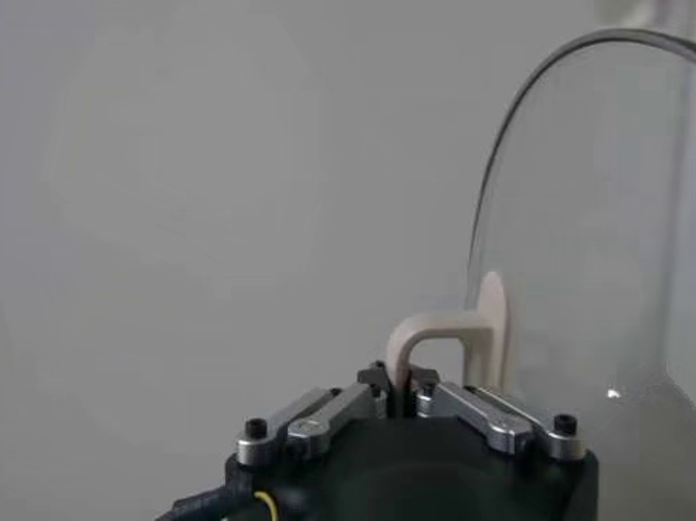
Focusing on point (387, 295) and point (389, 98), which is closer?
point (389, 98)

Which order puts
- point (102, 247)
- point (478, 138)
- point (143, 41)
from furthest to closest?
point (102, 247)
point (143, 41)
point (478, 138)

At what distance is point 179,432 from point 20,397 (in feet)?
0.95

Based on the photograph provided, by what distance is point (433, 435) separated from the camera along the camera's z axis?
0.538ft

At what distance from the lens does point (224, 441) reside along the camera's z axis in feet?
2.51

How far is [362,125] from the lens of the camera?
62.4 centimetres

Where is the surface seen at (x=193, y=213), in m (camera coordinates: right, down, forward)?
(-0.225, -0.069, 0.693)

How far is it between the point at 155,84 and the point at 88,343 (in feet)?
1.39

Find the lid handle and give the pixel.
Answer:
(445, 344)

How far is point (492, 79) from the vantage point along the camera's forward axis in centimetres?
57.7

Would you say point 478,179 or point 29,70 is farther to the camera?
point 29,70

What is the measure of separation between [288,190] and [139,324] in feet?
1.07

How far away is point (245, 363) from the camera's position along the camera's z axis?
0.74m

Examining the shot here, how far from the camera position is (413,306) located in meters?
0.67

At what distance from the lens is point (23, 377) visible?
0.80m

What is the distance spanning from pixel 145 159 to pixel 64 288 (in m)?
0.26

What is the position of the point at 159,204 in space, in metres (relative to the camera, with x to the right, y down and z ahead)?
(-0.275, -0.082, 0.696)

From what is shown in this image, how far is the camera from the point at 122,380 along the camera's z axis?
2.542ft
